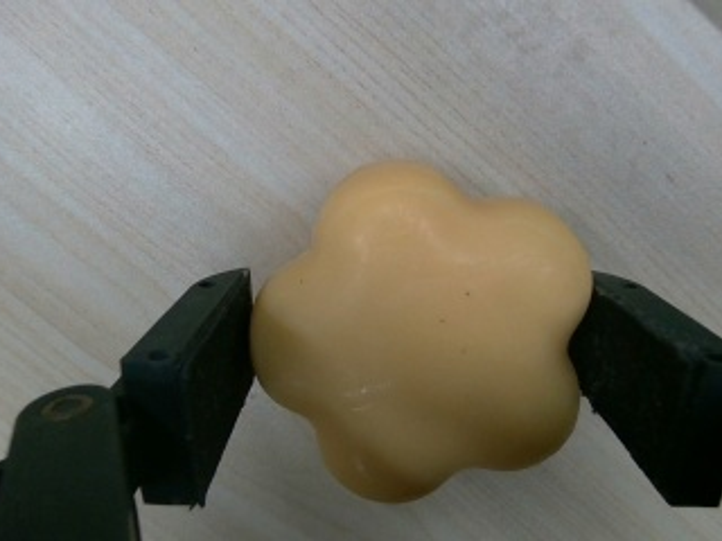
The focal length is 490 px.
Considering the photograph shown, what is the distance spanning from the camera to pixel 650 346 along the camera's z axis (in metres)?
0.07

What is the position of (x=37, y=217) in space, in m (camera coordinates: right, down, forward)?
(-0.079, -0.013, 0.120)

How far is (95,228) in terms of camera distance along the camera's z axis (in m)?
0.12

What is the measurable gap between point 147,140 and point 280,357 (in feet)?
0.23

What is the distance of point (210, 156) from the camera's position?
4.54 inches

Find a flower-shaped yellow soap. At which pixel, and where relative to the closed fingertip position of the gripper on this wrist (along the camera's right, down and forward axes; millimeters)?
[423, 327], offset (-2, 2, -43)

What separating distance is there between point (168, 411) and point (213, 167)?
6.7 cm

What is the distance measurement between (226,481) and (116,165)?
0.09 m

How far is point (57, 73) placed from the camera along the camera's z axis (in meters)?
0.11

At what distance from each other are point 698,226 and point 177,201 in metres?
0.12

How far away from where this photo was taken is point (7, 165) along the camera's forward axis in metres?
0.12

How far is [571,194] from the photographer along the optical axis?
0.376 ft

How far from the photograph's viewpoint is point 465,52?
0.11 m

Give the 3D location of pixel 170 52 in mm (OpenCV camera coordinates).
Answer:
(-43, -49, 111)

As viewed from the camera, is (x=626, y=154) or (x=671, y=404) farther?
(x=626, y=154)

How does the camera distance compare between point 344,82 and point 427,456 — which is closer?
point 427,456

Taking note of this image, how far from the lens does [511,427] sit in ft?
0.24

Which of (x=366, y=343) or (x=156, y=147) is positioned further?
(x=156, y=147)
